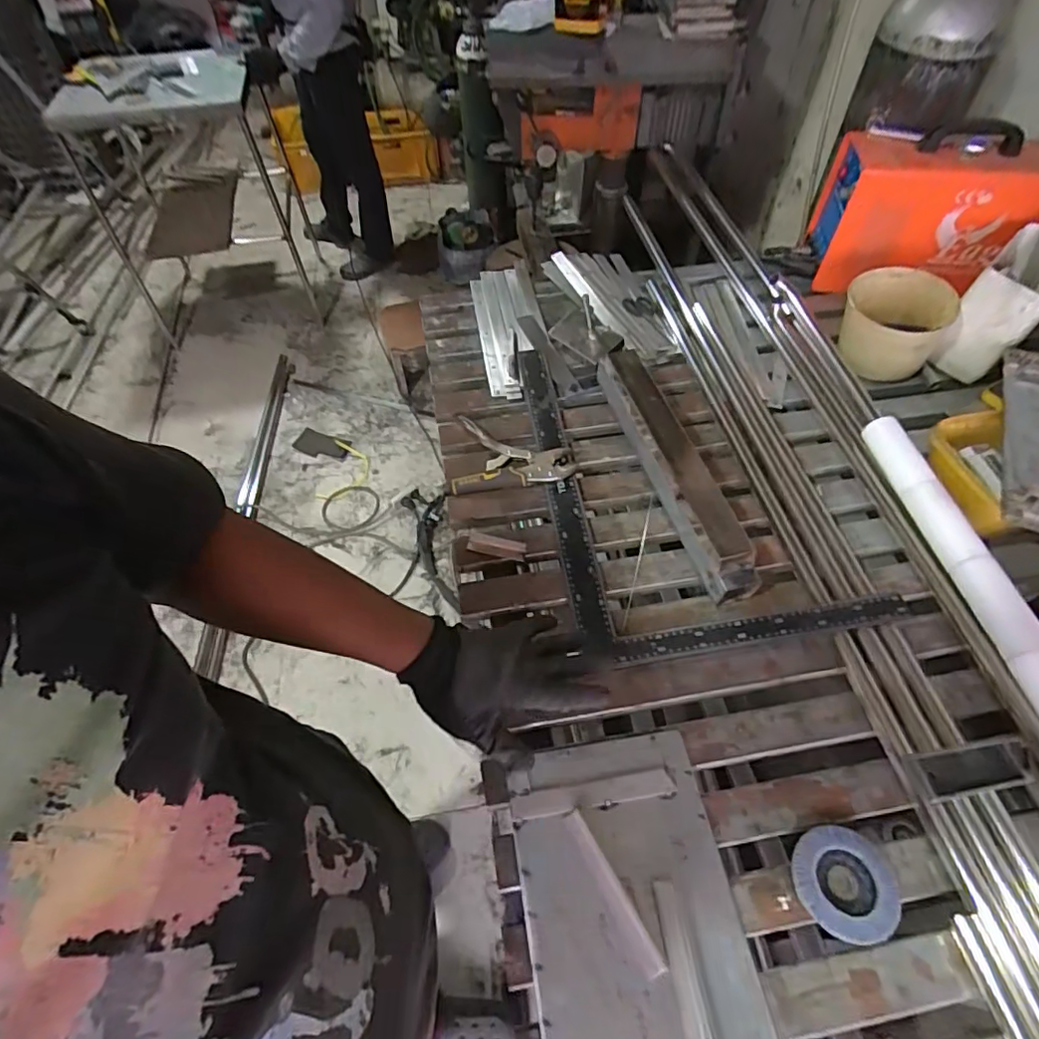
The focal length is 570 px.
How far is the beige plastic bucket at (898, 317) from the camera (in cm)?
98.6
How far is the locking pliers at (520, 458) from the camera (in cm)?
91.1
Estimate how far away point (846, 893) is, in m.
0.565
